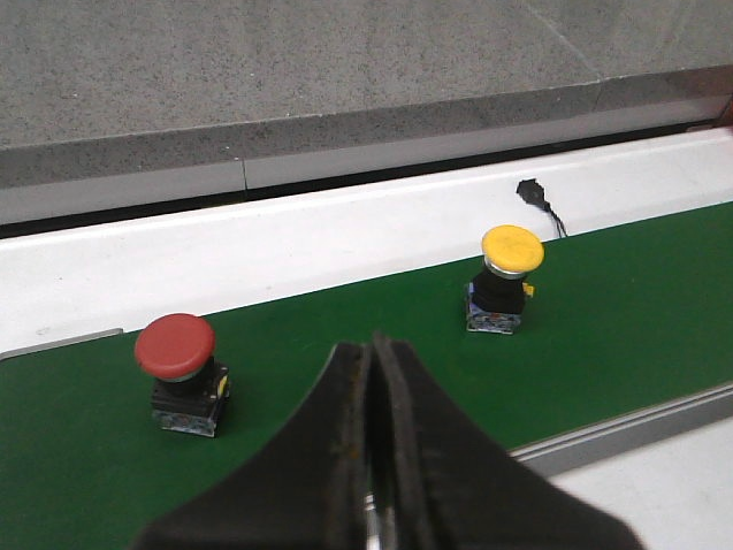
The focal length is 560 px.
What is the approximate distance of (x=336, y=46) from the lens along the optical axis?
1.934 feet

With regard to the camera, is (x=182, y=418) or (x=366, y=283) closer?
(x=182, y=418)

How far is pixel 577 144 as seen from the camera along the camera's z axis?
655 mm

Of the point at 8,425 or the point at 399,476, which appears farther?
the point at 8,425

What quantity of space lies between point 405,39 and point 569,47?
0.590 ft

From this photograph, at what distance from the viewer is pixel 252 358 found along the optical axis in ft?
1.212

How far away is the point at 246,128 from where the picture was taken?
496 mm

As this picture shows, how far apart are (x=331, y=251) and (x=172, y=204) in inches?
6.57

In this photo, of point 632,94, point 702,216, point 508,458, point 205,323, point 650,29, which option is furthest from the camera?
point 650,29

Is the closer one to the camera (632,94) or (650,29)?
(632,94)

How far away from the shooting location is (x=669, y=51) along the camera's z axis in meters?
0.618

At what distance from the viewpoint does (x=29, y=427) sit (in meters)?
0.333

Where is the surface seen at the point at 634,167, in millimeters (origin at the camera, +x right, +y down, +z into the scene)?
(301, -121, 633)

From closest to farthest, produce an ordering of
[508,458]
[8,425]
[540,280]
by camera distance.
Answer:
[508,458] < [8,425] < [540,280]

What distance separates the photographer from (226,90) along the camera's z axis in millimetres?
523

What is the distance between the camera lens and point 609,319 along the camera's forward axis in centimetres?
40.2

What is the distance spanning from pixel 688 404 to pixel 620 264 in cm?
11.3

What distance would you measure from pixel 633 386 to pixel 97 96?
49.3 cm

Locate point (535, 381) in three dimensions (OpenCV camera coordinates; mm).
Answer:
(109, 68, 367)

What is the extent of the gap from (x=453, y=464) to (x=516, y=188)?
559 mm

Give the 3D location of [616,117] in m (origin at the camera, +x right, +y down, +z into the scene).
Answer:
(0.283, -0.178, 0.637)

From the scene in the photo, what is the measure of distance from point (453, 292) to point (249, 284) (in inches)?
7.34

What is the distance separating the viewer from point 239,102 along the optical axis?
0.510 metres
